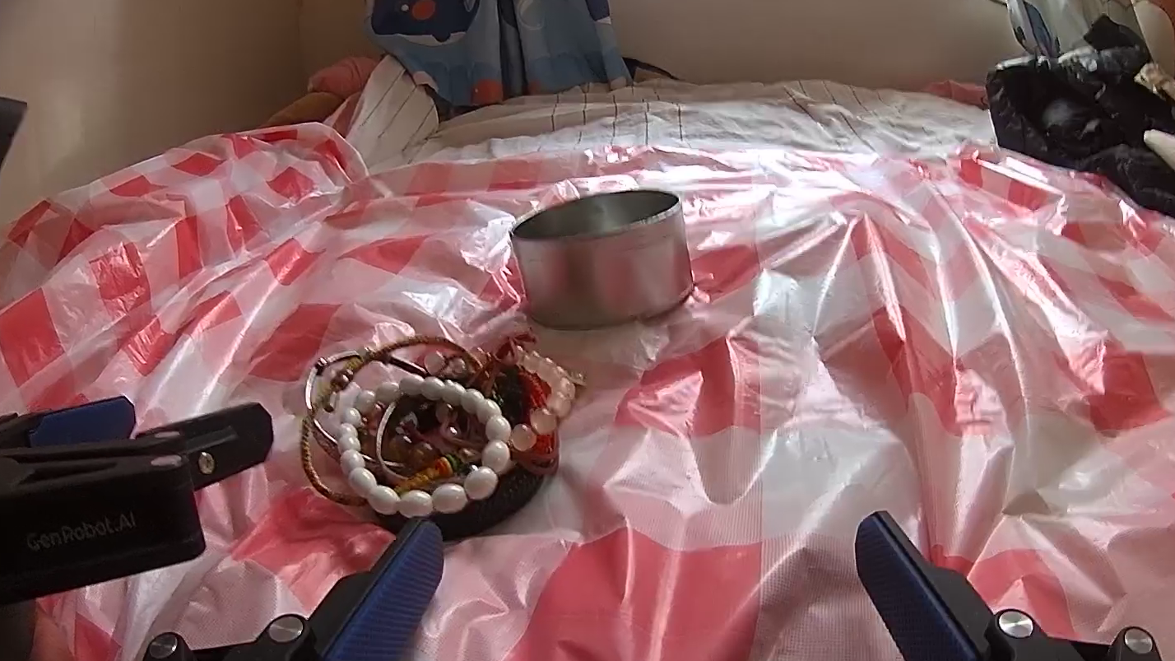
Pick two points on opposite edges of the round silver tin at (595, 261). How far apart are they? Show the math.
Real size ≈ 9.0 cm
Endpoints: (519, 273), (687, 247)
Size in the image = √((687 − 519)² + (273 − 247)²) = 170 px
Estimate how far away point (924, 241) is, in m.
0.292
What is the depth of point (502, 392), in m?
0.182
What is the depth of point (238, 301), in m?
0.254
